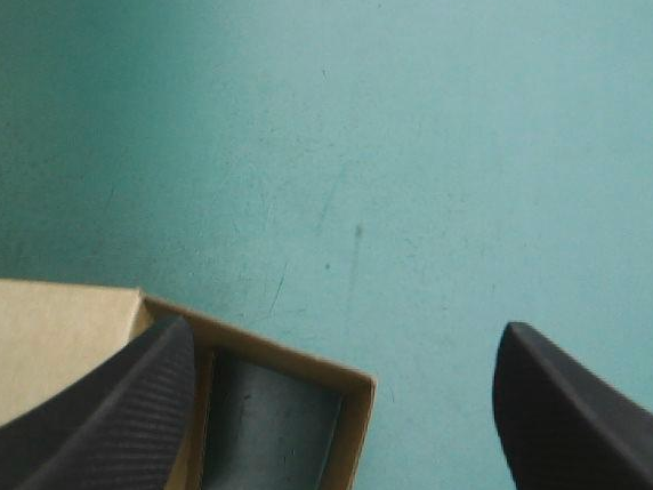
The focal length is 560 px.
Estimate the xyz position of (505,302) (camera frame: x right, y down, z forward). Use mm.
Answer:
(135, 43, 429)

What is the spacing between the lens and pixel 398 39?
49.4 cm

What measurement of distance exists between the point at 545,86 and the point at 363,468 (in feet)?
1.142

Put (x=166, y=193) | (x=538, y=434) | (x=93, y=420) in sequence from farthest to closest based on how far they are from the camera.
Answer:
(x=166, y=193) → (x=538, y=434) → (x=93, y=420)

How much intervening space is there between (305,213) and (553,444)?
35.7 cm

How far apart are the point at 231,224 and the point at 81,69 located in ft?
0.602

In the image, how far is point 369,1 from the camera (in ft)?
1.652

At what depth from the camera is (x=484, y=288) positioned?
16.98 inches

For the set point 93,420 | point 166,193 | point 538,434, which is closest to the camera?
point 93,420

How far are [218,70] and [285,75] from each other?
57mm

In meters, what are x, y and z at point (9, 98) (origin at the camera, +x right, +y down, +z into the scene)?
(-0.251, -0.116, 0.452)

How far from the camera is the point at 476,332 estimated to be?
1.382 ft

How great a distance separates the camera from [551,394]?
3.74 inches

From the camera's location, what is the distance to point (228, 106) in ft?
1.529

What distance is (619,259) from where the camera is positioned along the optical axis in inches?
17.54

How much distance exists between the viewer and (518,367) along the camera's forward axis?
0.108 metres

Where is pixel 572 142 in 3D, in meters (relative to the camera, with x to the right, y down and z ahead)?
(0.209, -0.087, 0.473)

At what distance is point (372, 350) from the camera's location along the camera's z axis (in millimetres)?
414

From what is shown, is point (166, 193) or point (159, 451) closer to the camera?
point (159, 451)

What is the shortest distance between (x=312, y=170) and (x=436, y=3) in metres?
0.204

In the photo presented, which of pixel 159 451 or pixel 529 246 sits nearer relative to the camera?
pixel 159 451

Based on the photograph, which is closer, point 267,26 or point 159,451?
point 159,451

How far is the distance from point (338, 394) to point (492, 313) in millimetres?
130
